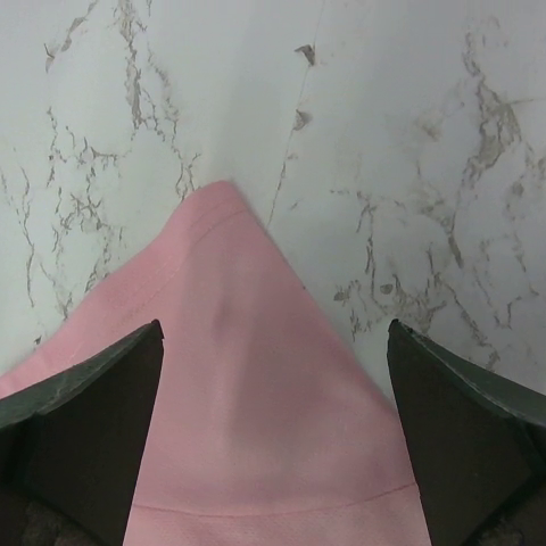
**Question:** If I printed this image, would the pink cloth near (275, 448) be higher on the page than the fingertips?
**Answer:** no

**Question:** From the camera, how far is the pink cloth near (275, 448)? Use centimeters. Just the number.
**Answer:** 16.4

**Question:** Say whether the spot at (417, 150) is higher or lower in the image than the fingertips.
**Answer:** higher

